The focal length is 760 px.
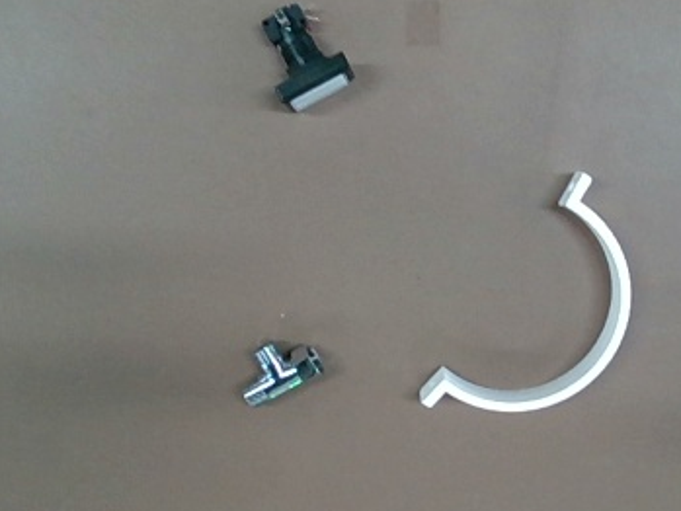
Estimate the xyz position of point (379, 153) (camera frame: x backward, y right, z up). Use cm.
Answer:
(-52.3, 2.7, 7.0)

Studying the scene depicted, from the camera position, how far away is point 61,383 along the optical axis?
0.559 meters

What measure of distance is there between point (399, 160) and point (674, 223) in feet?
0.651

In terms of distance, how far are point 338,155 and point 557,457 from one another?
0.892 feet

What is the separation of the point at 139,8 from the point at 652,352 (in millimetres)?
429

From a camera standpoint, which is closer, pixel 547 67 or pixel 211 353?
pixel 547 67

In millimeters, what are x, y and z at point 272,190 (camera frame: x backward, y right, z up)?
(-531, -47, 45)

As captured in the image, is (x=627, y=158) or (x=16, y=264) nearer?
(x=627, y=158)

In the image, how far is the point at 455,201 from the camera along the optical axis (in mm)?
525

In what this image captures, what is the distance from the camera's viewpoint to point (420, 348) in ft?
1.770

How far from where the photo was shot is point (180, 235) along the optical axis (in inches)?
21.22

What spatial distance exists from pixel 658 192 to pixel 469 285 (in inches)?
5.79

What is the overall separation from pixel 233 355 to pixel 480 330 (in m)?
0.179

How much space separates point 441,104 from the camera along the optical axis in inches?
20.32

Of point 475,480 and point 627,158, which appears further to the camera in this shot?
point 475,480

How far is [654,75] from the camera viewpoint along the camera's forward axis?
19.89 inches

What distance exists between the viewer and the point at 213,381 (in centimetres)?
55.2

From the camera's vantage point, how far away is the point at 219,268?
541 millimetres

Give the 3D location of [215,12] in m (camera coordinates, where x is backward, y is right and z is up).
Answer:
(-0.517, -0.083, 0.162)

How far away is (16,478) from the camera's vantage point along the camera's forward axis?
57.0 cm

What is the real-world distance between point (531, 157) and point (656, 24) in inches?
4.76
